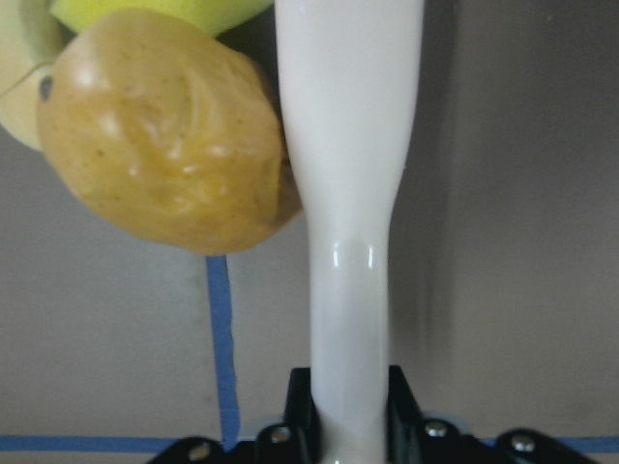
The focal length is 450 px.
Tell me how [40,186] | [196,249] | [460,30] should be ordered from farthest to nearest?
[40,186]
[460,30]
[196,249]

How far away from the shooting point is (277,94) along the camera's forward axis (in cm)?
13.3

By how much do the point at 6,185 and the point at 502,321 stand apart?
0.225 meters

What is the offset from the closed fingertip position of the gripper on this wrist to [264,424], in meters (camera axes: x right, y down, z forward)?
(-0.035, 0.038, 0.065)

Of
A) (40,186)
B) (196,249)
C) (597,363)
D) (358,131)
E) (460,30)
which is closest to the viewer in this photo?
(358,131)

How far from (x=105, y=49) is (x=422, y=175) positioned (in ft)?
0.402

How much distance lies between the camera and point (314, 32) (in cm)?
11.1

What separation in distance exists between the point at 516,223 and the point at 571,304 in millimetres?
48

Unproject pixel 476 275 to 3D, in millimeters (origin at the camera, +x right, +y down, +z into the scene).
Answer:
(73, 18, 197)

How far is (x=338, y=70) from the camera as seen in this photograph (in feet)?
0.367

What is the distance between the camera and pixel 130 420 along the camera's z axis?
0.744 ft

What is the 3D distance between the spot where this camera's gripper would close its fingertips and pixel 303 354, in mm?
54

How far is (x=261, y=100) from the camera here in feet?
0.406

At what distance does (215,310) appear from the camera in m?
0.206

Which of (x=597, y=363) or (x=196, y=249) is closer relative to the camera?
(x=196, y=249)

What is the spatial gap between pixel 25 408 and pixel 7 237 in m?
0.093

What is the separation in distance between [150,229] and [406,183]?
105 mm

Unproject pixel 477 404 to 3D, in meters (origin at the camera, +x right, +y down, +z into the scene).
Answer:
(0.081, 0.084, 0.219)

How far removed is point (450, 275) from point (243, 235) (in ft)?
0.346

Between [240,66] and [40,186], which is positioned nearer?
[240,66]

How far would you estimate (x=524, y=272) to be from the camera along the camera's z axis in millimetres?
197

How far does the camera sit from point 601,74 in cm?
17.0

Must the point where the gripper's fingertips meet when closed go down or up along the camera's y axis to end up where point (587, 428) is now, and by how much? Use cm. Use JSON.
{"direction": "down", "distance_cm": 4.0}

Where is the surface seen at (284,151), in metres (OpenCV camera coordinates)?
(-0.007, -0.023, 0.128)

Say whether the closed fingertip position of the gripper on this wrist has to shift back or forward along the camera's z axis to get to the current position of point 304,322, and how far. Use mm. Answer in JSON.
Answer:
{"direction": "forward", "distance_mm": 46}

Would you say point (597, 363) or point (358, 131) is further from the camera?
point (597, 363)

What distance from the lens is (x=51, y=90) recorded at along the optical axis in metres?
0.115
